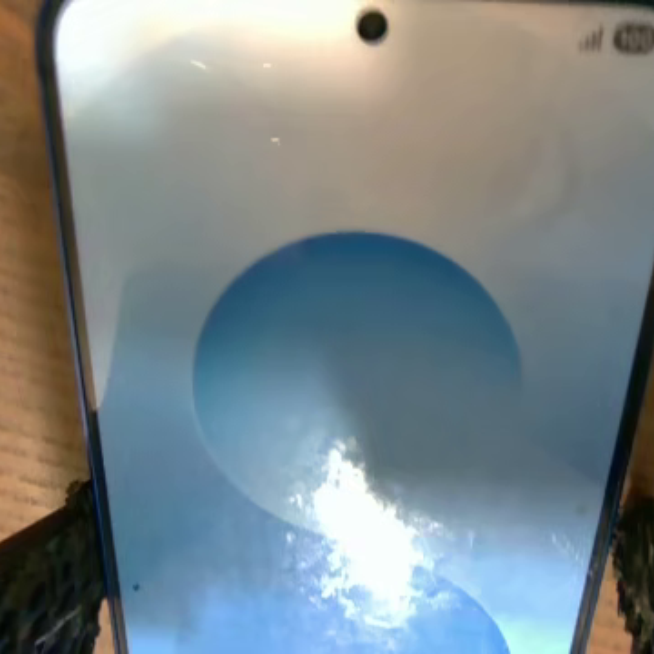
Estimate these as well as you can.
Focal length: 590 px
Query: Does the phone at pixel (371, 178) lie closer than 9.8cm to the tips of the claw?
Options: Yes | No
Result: Yes
